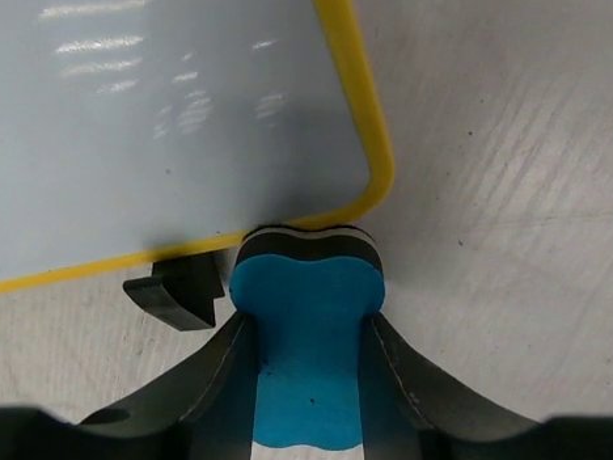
Work out how far the point at [338, 412] is from the camera's viewpoint. Use centimetres.
Roughly 15 cm.
is the camera less than 30 cm away from the point at [553, 353]
(yes/no)
Yes
Please tell me whether the point at [231, 455] or the point at [286, 236] is farther from the camera.
The point at [286, 236] is deeper.
Depth estimate for the point at [169, 130], please. Use centimetres.
That's 12 cm.
I'd like the distance from the camera to the point at [525, 342]. Use centimetres.
Approximately 17 cm.
